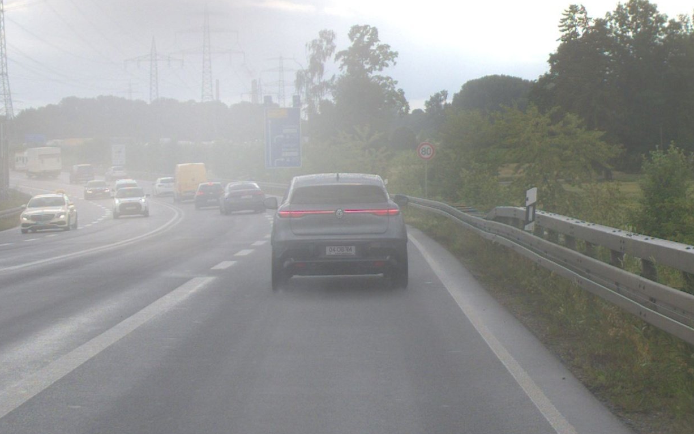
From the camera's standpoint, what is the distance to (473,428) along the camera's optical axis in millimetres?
11309

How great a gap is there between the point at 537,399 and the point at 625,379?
147 cm

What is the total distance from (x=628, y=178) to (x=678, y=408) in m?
61.0

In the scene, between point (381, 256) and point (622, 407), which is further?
point (381, 256)

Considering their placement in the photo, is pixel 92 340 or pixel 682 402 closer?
pixel 682 402

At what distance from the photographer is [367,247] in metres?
23.7

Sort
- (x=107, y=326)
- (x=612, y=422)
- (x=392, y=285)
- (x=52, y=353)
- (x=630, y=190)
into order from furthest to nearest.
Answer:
1. (x=630, y=190)
2. (x=392, y=285)
3. (x=107, y=326)
4. (x=52, y=353)
5. (x=612, y=422)

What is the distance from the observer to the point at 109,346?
55.9ft

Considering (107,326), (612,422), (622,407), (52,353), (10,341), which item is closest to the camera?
(612,422)

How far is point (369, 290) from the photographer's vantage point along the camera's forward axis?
24.4m

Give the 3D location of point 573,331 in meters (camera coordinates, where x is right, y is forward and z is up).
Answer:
(2.09, 17.84, -1.04)

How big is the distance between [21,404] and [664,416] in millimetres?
4143

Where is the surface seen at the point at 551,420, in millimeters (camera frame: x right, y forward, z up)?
(1238, 11773, -1227)

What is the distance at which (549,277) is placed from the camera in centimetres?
2430

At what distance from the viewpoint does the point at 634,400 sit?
12.7 meters

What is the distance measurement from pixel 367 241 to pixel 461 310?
10.8 feet

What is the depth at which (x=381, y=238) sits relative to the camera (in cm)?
2370

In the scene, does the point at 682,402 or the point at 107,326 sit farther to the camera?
the point at 107,326

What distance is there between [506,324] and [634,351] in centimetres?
307

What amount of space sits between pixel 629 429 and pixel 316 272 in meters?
12.6

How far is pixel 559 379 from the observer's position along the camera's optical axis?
45.7 feet

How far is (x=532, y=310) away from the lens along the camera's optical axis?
2092cm

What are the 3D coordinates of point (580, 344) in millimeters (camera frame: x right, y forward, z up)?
(2076, 17234, -1122)
